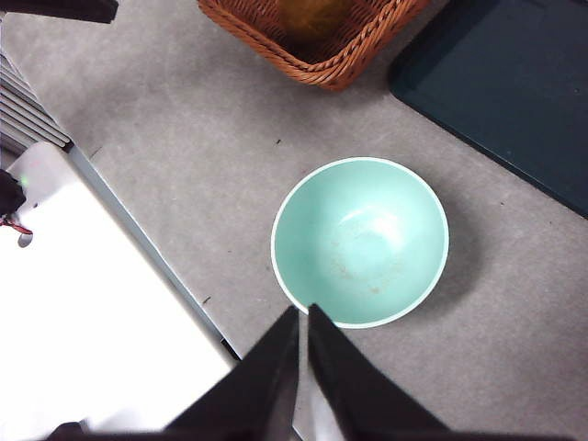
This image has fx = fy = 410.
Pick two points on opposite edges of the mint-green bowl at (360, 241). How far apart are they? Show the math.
Real span ≈ 12.1 cm
Edges: (281, 206), (439, 277)
Span in pixels = √((439 - 281)² + (277 - 206)²) = 173 px
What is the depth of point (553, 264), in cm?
28.8
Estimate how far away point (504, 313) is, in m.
0.287
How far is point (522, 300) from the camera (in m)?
0.286
